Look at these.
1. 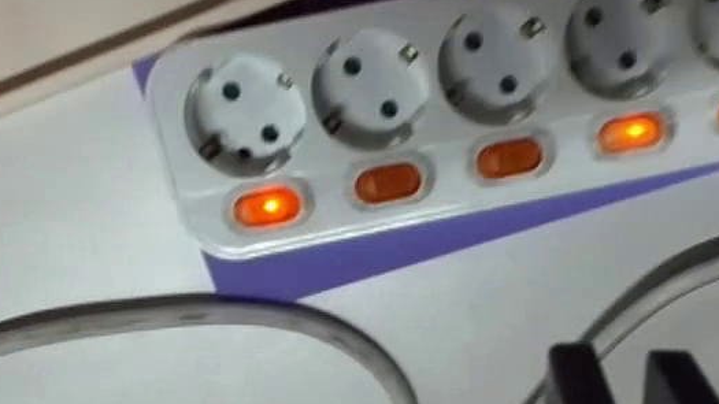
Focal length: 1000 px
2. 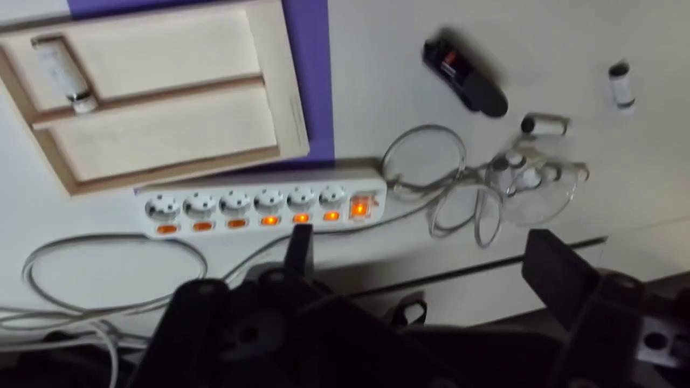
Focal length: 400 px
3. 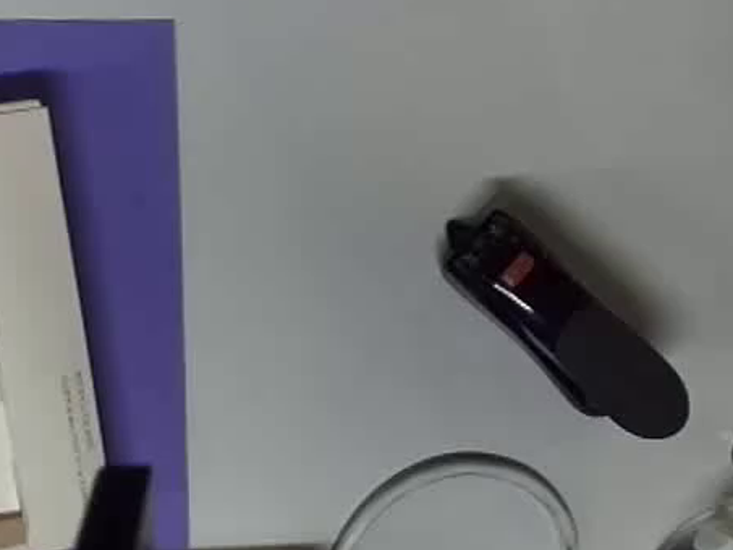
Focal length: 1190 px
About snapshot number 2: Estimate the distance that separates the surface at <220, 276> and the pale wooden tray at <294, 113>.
Approx. 28.3 cm.
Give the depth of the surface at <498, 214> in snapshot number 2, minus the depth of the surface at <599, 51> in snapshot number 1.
33.0 cm.
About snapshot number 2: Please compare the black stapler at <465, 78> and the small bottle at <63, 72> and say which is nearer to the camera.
The small bottle.
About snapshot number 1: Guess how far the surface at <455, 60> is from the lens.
Approx. 34.4 cm.
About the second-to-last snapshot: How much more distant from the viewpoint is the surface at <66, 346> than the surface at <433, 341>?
Approx. 49.9 cm.
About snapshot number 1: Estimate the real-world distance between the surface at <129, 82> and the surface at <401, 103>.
Approx. 10.1 cm.
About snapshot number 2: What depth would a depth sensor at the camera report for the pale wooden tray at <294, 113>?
Approx. 47.8 cm.
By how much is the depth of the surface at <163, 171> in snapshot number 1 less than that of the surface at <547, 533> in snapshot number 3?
21.7 cm.
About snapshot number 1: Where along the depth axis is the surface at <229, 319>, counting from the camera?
Approx. 38.6 cm.
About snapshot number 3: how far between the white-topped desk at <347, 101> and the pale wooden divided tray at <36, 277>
Approx. 14.7 cm.
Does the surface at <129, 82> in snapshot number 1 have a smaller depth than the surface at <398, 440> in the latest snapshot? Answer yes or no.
Yes.
